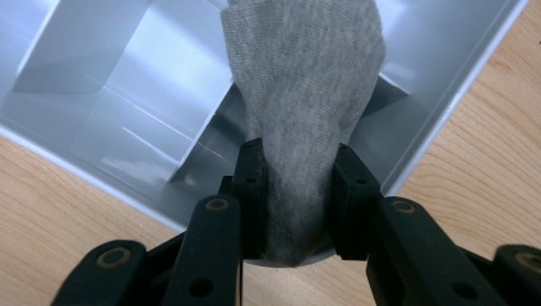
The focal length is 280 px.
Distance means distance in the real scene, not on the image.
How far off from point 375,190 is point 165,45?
13.0cm

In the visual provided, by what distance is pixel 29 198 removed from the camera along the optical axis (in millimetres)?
156

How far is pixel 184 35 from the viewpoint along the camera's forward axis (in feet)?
0.479

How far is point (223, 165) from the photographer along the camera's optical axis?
15.5 centimetres

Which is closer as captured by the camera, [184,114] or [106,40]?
[106,40]

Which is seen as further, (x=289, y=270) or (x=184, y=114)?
(x=289, y=270)

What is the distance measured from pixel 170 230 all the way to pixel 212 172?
0.049 m

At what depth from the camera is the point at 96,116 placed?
12.1 centimetres

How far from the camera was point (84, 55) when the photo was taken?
0.118 metres

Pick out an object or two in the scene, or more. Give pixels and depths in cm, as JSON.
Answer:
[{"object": "grey knitted cloth", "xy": [306, 96], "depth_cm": 8.2}, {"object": "tray", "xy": [115, 96], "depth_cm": 14.7}]

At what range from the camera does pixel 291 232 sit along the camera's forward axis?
83mm

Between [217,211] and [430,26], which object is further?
[430,26]

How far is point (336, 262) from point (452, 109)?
0.409 ft

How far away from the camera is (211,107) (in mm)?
153

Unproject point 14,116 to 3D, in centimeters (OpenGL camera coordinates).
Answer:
(-7.6, 1.1, -8.2)

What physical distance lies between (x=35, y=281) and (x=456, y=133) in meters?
0.269

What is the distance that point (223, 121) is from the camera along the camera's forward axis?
154 mm

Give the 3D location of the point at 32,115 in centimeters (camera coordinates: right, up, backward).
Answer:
(-7.6, 1.2, -8.9)
